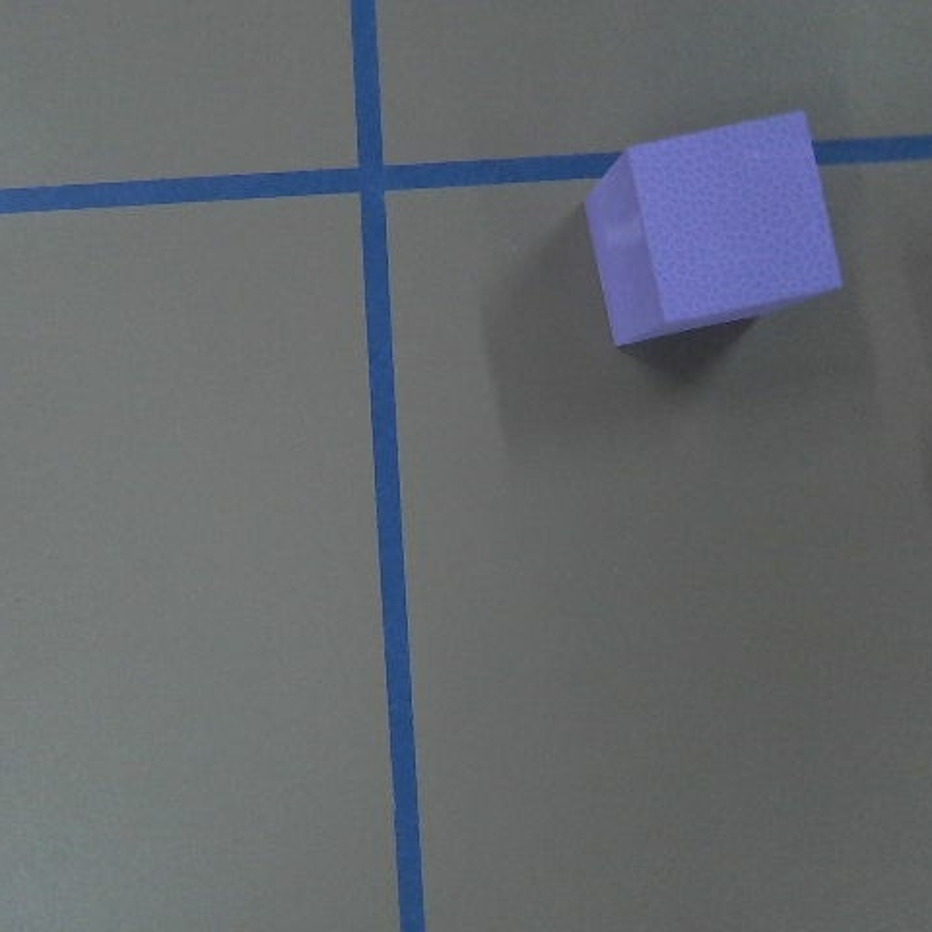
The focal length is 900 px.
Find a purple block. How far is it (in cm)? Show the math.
Location: (707, 222)
Opposite edges: (596, 252), (824, 203)
Size in pixels = √((824 - 596)² + (252 - 203)²) = 233 px
Physical size ≈ 7.9 cm
Depth = focal length · physical size / size in pixels = 900 · 7.9 / 233 = 30.5 cm
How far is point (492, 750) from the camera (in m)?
0.363
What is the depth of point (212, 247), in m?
0.364
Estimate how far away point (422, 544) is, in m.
0.363
